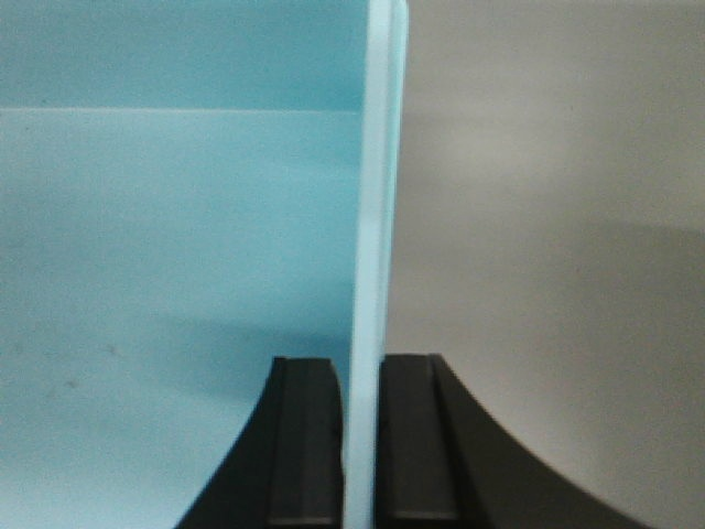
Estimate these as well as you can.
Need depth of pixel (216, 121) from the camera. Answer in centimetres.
22.5 centimetres
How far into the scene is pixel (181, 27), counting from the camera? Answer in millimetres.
191 millimetres
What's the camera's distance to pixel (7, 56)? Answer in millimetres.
198 millimetres
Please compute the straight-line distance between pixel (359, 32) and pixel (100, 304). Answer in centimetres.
13.8 centimetres
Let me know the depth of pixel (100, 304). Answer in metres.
0.209 metres
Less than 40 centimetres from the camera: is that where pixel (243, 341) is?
yes
